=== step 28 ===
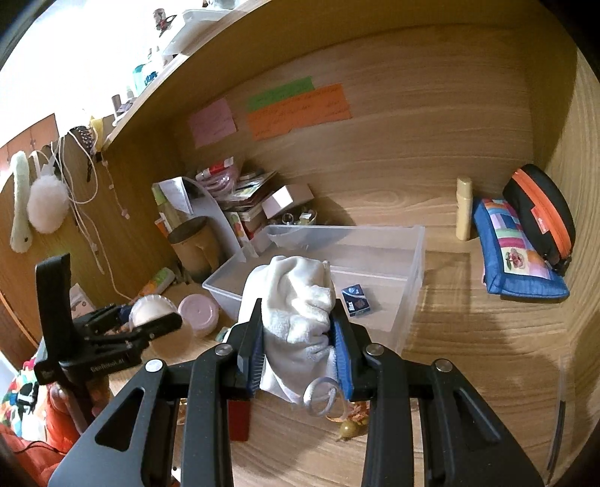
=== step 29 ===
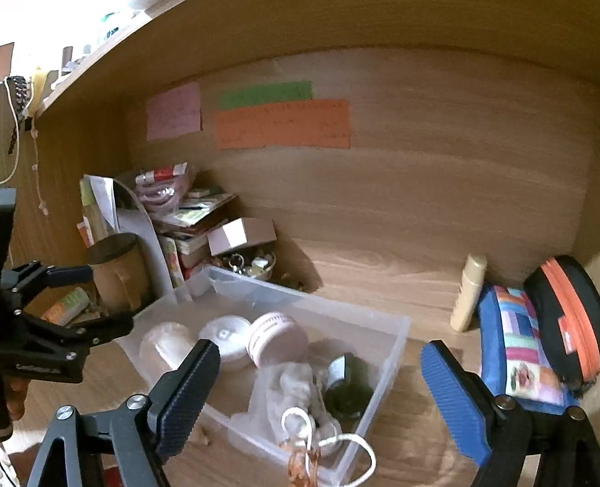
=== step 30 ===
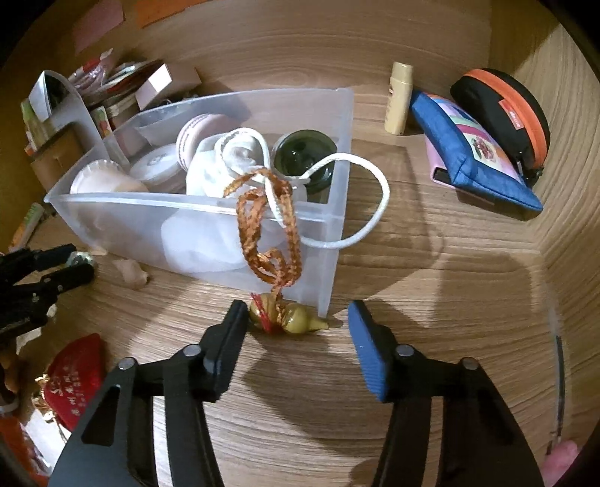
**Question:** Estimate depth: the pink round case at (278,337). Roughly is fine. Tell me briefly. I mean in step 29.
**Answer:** Approximately 25 cm.

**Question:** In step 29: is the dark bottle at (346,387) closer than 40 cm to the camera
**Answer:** Yes.

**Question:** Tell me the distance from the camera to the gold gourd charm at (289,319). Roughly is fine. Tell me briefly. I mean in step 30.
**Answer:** Around 11 cm.

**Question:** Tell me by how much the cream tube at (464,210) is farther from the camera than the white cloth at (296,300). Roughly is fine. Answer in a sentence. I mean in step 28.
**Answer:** The cream tube at (464,210) is farther by 17 cm.

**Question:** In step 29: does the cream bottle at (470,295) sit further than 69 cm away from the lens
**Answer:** No.

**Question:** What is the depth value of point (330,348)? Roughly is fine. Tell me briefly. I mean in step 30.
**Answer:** About 11 cm.

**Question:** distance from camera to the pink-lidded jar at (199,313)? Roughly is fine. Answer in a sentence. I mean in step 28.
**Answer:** It's about 30 cm away.

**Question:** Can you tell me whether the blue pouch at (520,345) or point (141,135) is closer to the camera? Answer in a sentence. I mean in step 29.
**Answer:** That's the blue pouch at (520,345).

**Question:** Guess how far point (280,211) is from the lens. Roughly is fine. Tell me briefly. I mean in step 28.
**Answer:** Somewhere near 41 cm.

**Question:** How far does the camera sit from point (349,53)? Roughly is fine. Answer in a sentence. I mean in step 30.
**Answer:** It's 21 cm away.

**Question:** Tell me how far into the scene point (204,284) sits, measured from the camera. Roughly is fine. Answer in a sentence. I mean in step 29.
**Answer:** It's roughly 35 cm from the lens.

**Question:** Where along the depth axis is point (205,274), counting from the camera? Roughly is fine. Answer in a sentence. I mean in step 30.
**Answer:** Point (205,274) sits about 13 cm away.

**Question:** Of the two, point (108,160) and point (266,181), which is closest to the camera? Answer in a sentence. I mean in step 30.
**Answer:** Pretty sure it's point (266,181).

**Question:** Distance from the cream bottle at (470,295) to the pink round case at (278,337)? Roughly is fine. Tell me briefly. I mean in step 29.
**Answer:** Straight line: 22 cm.

